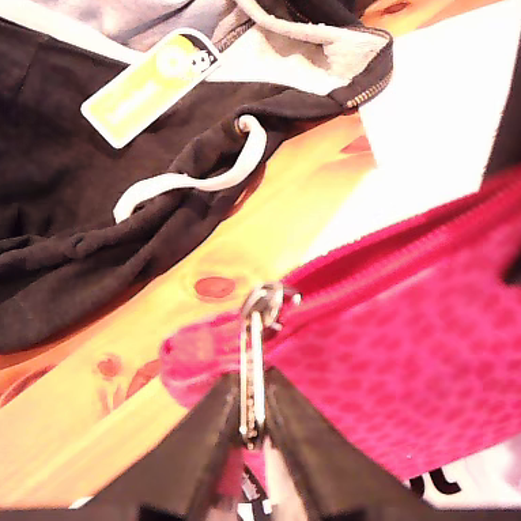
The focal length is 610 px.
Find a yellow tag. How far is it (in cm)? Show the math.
Pixel: (184, 56)
Edges: (134, 64), (170, 106)
Size in the image = sqrt((170 - 134)**2 + (106 - 64)**2) = 55 px
Physical size ~ 3.6 cm
Depth = focal length * physical size / size in the image = 610 * 3.6 / 55 = 39.9 cm
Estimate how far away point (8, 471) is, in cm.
29.3
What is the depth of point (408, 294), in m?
0.134
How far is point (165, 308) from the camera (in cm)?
32.6
